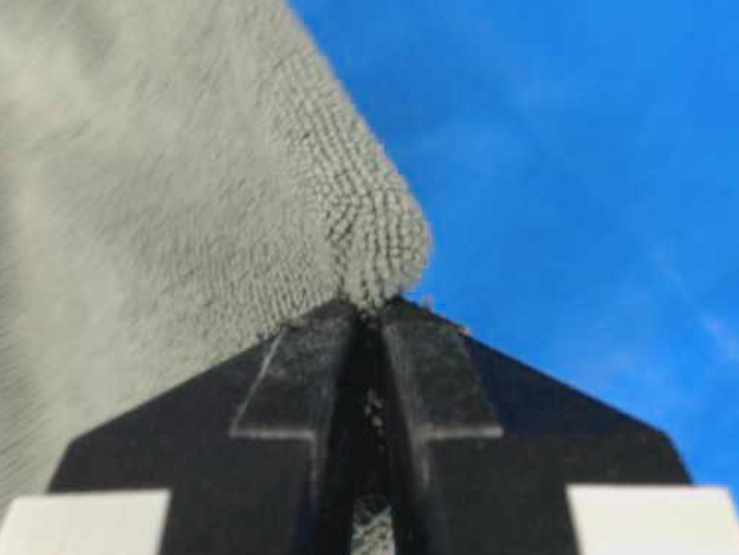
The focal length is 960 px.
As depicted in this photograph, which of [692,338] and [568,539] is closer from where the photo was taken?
[568,539]

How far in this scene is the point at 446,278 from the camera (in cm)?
33.6

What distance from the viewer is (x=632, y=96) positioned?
0.345m

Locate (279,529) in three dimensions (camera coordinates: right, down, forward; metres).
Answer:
(-0.007, 0.021, 0.078)

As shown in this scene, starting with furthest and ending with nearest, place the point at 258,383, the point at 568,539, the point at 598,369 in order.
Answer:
the point at 598,369 > the point at 258,383 > the point at 568,539

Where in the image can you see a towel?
(95, 210)

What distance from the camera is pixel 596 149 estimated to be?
13.42 inches

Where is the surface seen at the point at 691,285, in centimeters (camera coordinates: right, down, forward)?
(11.4, 0.3, 34.1)

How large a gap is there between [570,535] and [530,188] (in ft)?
0.882

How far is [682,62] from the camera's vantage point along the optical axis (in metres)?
0.351

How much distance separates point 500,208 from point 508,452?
25.4 centimetres

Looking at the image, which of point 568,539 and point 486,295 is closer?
point 568,539

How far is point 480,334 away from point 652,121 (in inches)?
3.93

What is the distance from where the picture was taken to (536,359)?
13.15 inches

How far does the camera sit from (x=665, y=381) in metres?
0.334

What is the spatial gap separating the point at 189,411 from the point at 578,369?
253 millimetres

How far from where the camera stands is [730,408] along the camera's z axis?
0.335 meters

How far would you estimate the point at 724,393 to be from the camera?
0.335 metres
